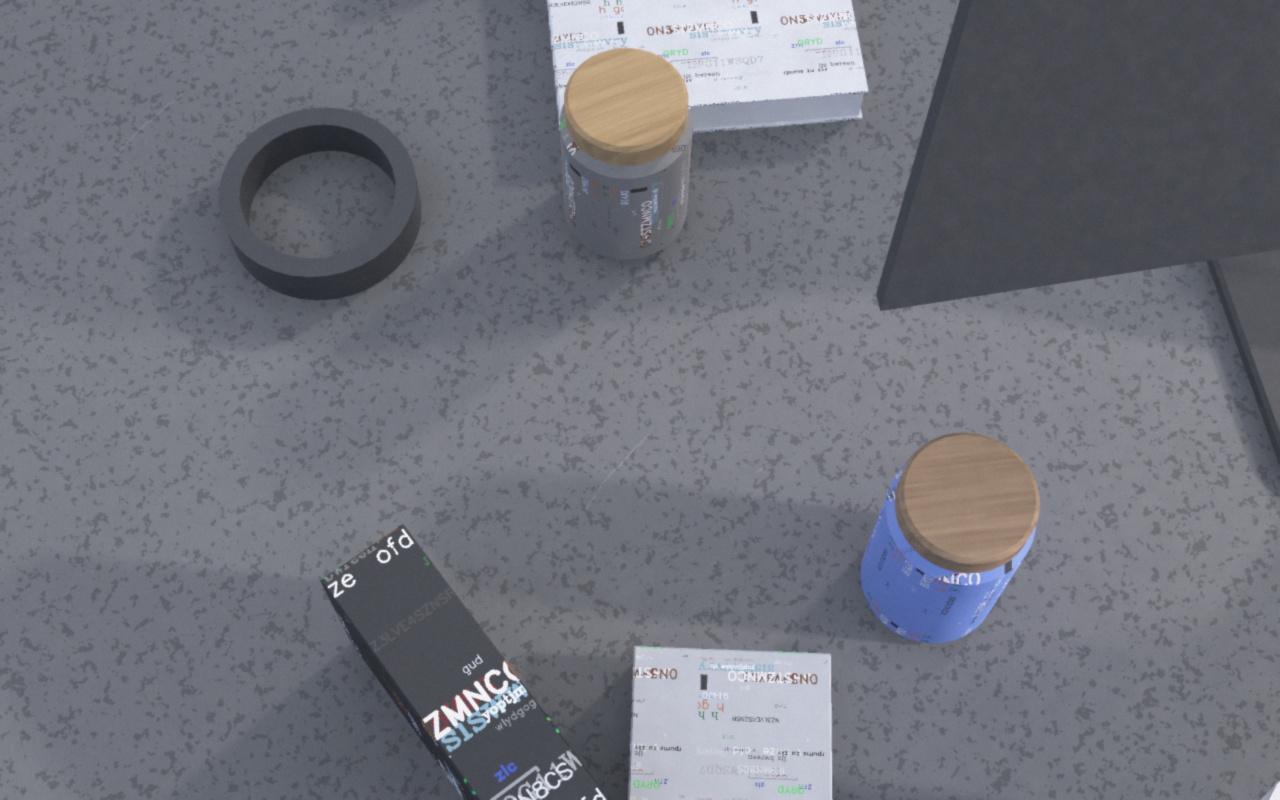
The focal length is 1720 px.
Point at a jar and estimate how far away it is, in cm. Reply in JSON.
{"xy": [626, 153], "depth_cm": 76.4}
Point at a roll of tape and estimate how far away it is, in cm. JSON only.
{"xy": [299, 142], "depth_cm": 86.6}
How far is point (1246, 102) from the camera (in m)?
0.607
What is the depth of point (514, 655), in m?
0.770
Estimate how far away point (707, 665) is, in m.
0.741
